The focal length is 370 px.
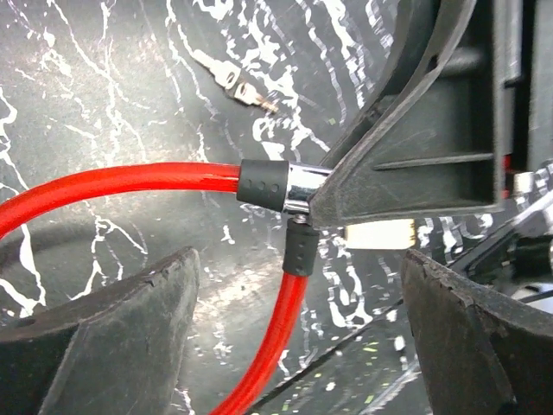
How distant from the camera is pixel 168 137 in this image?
294 millimetres

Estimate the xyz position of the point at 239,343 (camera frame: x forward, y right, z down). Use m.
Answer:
(0.298, -0.029, 0.108)

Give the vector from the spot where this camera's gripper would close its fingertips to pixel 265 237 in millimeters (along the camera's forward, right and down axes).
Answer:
(170, -17, 6)

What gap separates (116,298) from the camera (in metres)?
0.09

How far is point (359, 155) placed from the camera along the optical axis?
0.513ft

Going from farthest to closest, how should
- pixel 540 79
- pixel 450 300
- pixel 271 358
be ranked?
pixel 271 358
pixel 540 79
pixel 450 300

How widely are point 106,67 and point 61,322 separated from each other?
0.829 feet

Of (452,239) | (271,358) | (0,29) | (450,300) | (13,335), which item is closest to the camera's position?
(13,335)

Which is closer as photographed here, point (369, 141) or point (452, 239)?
point (369, 141)

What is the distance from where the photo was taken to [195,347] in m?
0.28

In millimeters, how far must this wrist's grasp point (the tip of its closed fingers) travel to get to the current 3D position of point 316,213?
24

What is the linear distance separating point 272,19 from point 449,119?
255 mm

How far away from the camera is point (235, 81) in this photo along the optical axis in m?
0.32

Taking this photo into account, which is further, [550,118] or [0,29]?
[0,29]

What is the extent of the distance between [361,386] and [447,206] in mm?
253

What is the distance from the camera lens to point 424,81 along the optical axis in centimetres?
14.3

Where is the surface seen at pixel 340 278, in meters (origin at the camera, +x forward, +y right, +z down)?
(0.348, 0.061, 0.067)

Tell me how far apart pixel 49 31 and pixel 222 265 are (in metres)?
0.20

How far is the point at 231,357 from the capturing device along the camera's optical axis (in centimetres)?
29.3

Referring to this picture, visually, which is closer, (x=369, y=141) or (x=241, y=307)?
(x=369, y=141)

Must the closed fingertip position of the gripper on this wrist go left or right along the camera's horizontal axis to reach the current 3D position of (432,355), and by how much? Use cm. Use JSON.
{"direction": "right", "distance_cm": 3.8}

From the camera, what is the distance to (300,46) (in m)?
0.36

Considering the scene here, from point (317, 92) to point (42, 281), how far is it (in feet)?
0.90

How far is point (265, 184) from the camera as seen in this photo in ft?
0.54

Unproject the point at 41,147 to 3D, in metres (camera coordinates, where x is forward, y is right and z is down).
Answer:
(0.257, -0.154, -0.040)

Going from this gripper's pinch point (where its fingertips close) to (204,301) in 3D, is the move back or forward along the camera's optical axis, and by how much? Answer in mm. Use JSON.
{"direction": "forward", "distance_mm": 141}

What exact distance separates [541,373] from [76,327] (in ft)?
0.27
